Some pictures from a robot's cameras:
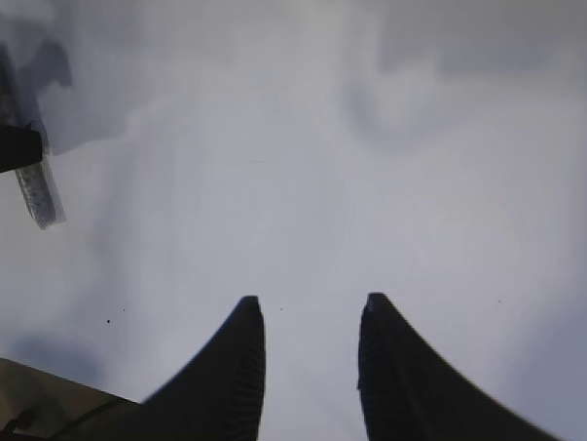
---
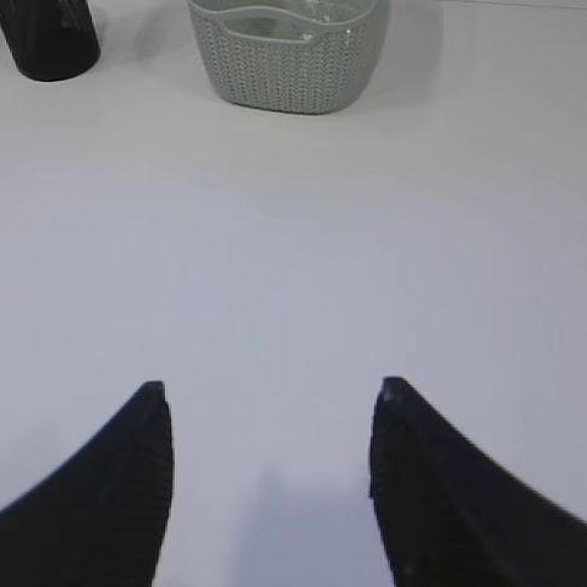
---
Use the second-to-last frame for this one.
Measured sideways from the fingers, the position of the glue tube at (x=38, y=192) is 0.192 m to the left.
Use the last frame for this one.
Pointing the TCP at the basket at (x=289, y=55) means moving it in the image up.
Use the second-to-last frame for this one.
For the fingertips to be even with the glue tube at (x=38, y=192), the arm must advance 0.229 m.
